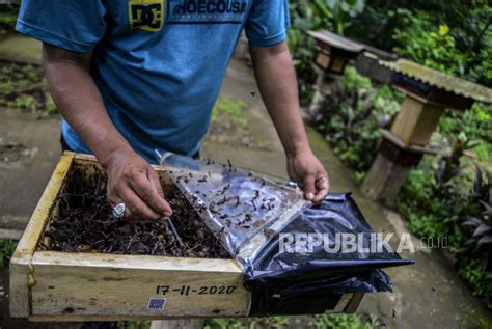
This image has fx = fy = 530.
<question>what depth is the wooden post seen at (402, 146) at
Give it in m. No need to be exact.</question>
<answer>Approx. 2.0 metres</answer>
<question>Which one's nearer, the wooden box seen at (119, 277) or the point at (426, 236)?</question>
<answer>The wooden box seen at (119, 277)</answer>
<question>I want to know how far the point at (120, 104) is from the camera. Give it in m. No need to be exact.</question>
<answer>Approx. 1.0 metres</answer>
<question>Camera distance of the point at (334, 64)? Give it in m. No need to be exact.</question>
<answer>Approx. 2.8 metres</answer>
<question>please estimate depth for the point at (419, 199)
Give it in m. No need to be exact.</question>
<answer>Approx. 2.1 metres</answer>
